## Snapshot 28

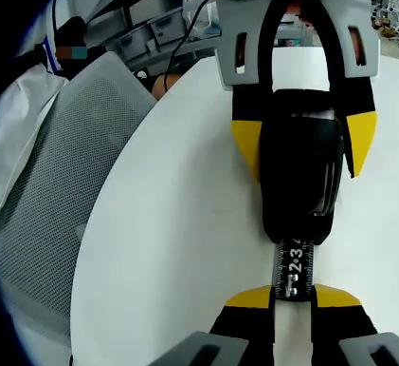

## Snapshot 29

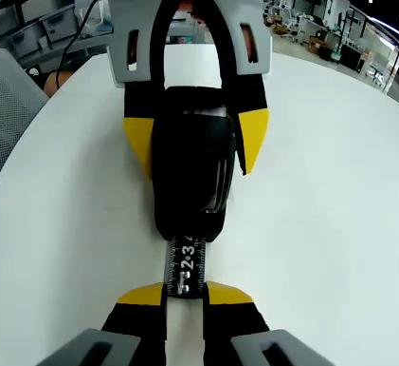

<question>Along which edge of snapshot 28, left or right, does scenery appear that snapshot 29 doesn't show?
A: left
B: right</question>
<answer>A</answer>
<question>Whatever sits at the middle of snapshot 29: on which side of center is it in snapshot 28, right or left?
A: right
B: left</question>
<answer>A</answer>
